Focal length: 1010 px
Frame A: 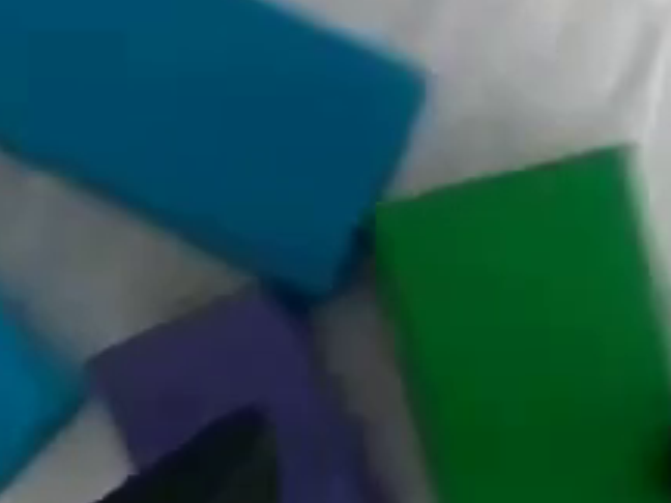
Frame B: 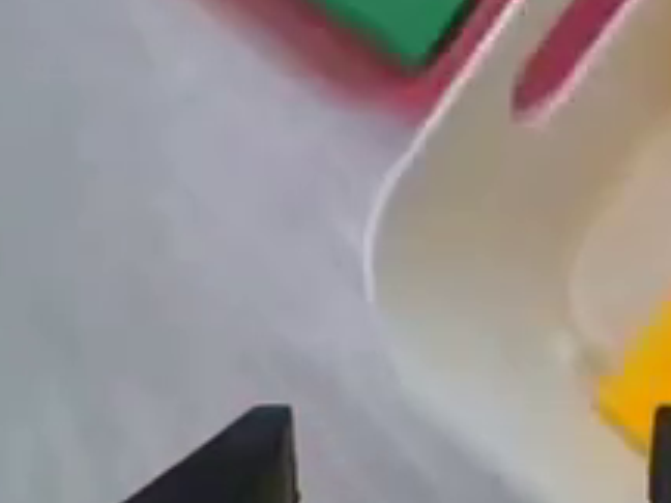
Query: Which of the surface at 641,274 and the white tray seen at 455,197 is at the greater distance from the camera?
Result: The surface at 641,274.
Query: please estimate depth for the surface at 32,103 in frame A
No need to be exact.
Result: Roughly 121 mm.
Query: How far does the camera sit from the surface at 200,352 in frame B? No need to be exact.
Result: Roughly 266 mm.
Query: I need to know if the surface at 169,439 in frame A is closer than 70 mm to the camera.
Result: Nope.
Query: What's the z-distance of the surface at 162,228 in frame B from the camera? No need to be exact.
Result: Roughly 275 mm.
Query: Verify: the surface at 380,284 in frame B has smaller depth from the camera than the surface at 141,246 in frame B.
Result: Yep.
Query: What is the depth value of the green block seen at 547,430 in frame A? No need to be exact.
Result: Roughly 110 mm.
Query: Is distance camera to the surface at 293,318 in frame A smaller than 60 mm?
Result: Nope.
